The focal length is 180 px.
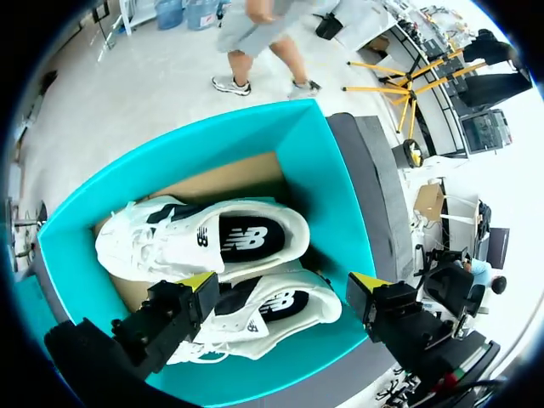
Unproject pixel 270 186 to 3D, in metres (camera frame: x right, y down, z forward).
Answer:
(-0.020, -0.035, 0.272)

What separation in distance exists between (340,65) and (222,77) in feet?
3.943

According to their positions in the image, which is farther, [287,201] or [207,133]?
[287,201]

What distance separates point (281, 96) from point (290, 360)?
136.9 centimetres

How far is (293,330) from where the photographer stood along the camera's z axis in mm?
191

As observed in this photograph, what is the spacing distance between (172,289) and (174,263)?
0.089 meters

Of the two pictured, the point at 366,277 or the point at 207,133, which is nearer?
the point at 366,277

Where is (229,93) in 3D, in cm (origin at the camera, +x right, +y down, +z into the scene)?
(-35.8, -76.8, 97.0)

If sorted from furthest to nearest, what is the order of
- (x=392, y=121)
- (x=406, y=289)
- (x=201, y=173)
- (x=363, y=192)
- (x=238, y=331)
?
(x=392, y=121) > (x=363, y=192) > (x=201, y=173) > (x=238, y=331) > (x=406, y=289)

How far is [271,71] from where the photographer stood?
3.517 ft

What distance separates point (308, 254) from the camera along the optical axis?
1.007 feet

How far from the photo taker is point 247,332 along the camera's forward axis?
0.164 metres

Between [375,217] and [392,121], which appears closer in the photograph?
[375,217]

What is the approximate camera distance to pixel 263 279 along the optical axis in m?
0.195

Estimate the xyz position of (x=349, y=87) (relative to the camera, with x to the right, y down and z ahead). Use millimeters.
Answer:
(593, -1092, 1257)

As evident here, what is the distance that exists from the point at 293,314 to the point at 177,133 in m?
0.252

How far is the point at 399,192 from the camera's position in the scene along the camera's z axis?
394 mm

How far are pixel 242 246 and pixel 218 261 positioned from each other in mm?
50

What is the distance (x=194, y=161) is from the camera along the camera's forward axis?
0.180 meters

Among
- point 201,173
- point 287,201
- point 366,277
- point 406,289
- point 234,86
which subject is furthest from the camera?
point 234,86

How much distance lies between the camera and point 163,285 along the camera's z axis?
6.7 cm

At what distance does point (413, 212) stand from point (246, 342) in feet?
6.676

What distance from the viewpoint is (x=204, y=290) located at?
8.3cm
